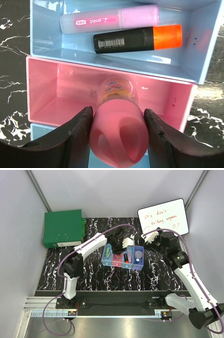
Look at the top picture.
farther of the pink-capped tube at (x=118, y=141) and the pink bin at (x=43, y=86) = pink bin
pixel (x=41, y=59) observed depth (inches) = 7.1
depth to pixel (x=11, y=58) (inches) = 10.4
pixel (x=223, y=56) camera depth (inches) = 8.8
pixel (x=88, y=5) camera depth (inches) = 8.8
